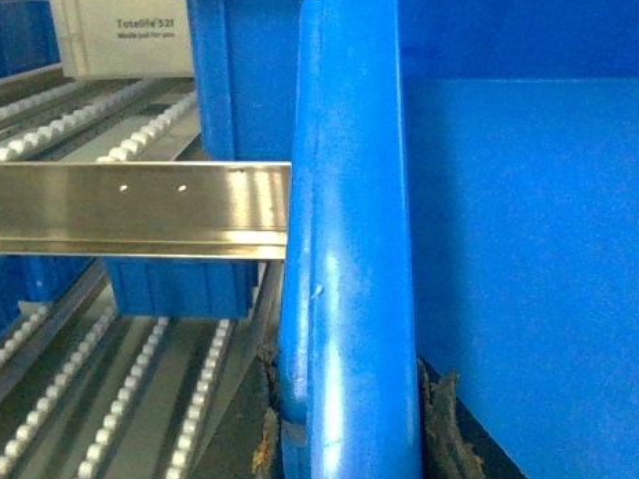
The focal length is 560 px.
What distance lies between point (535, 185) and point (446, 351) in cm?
9.8

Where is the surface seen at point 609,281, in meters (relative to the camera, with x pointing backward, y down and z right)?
(-0.256, 0.019, 0.131)

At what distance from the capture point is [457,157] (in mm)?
275

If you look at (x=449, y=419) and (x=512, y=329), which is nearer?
(x=449, y=419)

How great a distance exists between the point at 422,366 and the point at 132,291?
114.7cm

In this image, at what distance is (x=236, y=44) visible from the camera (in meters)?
0.495

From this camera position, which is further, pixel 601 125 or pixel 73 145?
pixel 73 145

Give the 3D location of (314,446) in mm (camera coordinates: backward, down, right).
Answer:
(-74, 28, -1)

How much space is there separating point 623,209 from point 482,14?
0.372ft

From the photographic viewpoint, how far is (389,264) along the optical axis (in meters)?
0.086

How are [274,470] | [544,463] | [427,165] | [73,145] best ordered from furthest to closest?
[73,145], [427,165], [544,463], [274,470]

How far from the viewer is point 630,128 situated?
28.5 cm

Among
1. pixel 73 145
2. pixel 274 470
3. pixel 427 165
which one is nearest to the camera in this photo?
pixel 274 470

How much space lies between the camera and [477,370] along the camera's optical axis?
229mm

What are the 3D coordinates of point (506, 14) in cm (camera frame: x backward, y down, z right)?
(-26.1, -10.4, 8.6)

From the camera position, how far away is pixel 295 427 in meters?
0.084

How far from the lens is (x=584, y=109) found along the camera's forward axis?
289 millimetres

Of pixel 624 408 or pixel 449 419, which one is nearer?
pixel 449 419

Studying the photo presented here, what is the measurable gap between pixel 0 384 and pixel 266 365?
1089mm

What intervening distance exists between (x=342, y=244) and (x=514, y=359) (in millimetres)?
174

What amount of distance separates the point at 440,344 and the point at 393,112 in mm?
154

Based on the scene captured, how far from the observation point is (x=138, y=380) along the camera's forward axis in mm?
990

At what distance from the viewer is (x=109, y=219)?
0.536m
